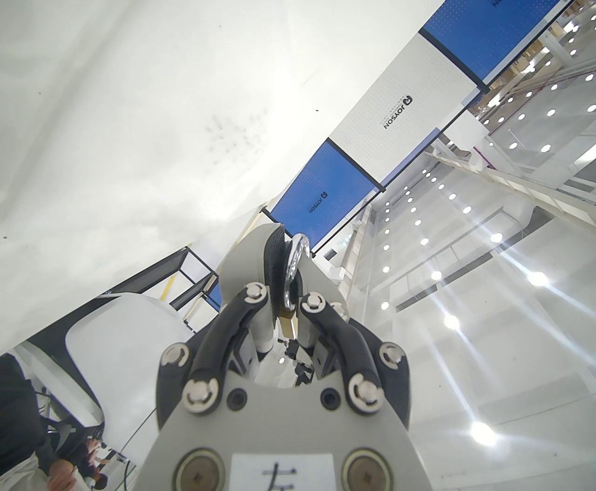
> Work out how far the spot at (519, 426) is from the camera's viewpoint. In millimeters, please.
Approximately 4690 mm.
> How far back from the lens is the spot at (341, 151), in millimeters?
I'd say 3101 mm.
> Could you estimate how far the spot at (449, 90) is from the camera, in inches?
89.2 in, roughly.
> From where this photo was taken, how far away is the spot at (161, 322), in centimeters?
That's 47.1 cm.
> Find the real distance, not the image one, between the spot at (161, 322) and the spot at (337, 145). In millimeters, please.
About 3206 mm.
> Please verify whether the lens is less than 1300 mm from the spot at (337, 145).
no
